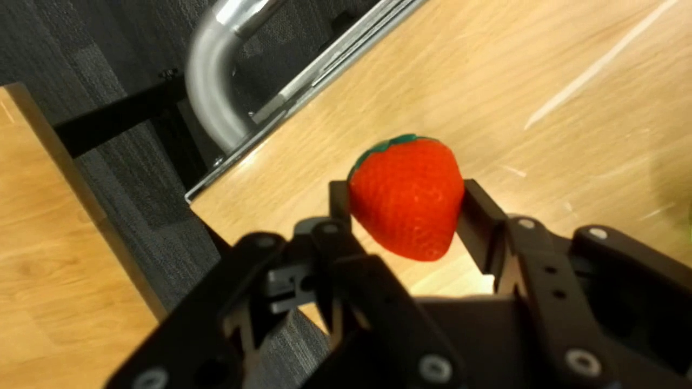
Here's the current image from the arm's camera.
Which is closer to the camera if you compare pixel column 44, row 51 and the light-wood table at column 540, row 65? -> light-wood table at column 540, row 65
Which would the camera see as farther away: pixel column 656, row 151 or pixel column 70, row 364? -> pixel column 70, row 364
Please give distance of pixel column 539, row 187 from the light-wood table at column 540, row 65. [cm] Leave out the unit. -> 6.0
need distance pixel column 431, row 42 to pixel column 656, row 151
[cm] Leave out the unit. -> 11.9
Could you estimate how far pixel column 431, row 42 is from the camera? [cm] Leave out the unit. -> 17.3
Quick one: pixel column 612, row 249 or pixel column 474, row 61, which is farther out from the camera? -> pixel column 474, row 61
